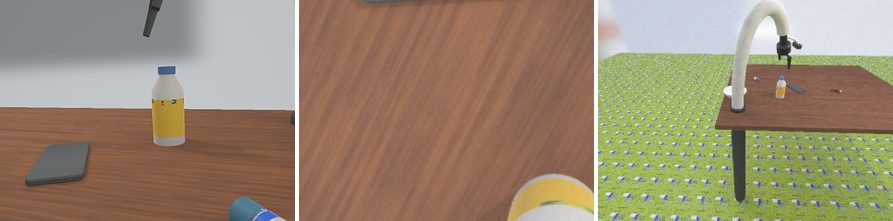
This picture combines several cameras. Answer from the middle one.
What's the distance to the spot at (306, 48) from the camera position?

318 millimeters

Depth estimate for the spot at (555, 180), please.

265 millimeters

Depth of the spot at (515, 192) from the viewer?

293 millimeters

Depth of the spot at (489, 121) from the viewer?

294 millimeters

Say the depth of the spot at (366, 26).

309 millimeters

Estimate how far the spot at (555, 180) lies from the spot at (366, 26) in the physical scene.

159 millimeters

